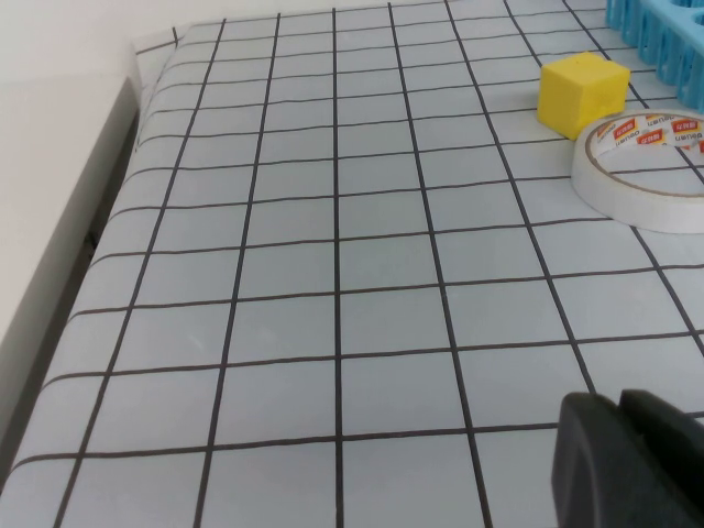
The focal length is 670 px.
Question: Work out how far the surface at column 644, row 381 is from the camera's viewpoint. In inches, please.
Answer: 10.3 in

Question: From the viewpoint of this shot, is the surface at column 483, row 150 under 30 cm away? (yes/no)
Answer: No

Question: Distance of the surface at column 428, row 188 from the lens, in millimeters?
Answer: 377 mm

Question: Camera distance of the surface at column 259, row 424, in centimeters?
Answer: 26.1 cm

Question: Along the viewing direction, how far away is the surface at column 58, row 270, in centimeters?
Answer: 44.2 cm

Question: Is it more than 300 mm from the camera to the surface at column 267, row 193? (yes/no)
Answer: Yes

